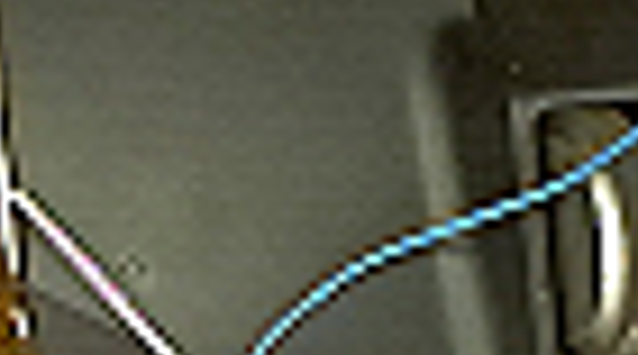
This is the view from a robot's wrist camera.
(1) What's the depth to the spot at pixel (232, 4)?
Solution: Roughly 41.3 cm.
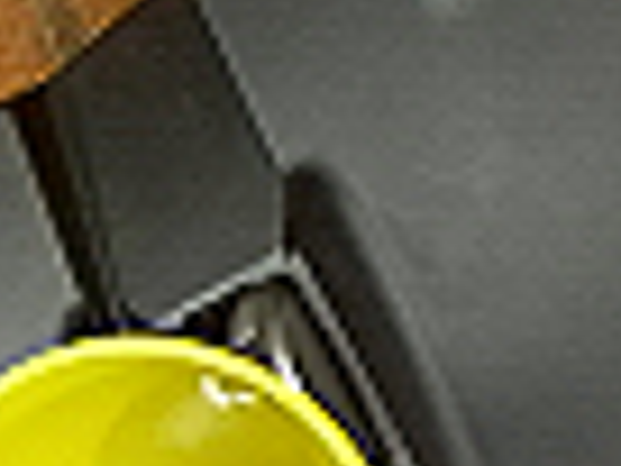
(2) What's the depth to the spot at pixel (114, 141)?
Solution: Roughly 62.4 cm.
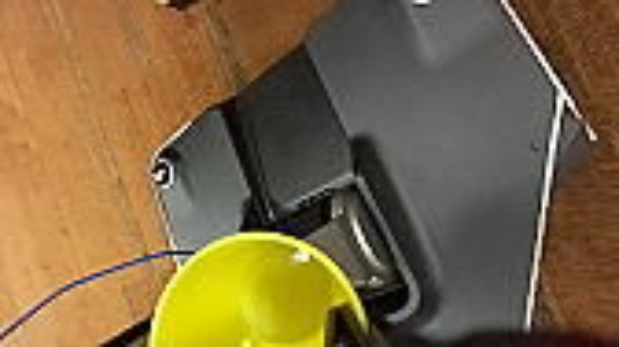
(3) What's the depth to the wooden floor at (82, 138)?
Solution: Roughly 123.8 cm.
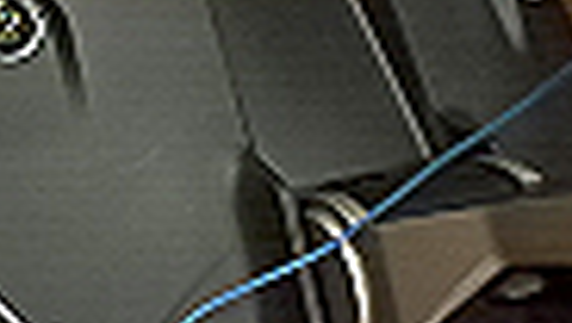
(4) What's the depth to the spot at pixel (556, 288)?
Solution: Roughly 32.6 cm.
